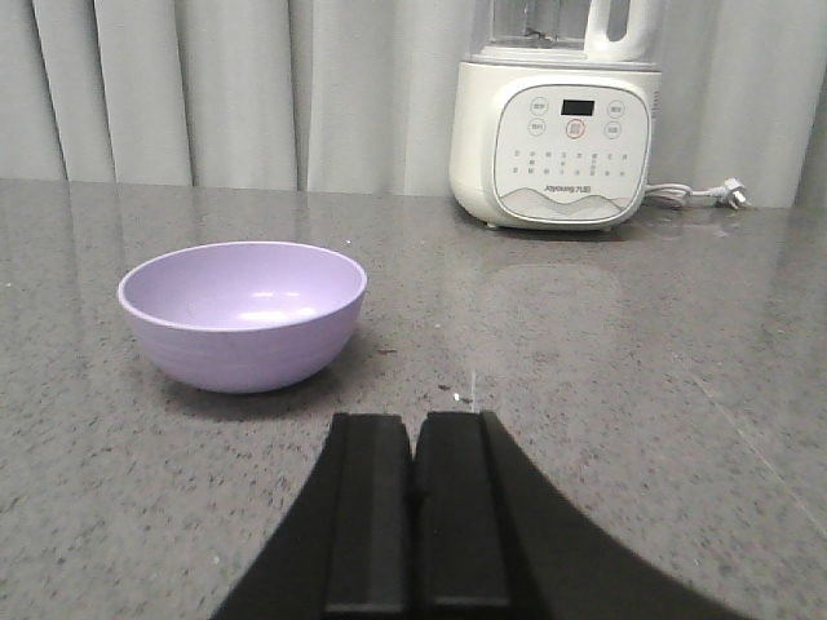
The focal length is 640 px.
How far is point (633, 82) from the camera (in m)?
0.60
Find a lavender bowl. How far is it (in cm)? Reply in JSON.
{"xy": [246, 317], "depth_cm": 41.1}
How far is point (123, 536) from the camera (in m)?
0.26
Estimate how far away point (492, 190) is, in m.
0.63
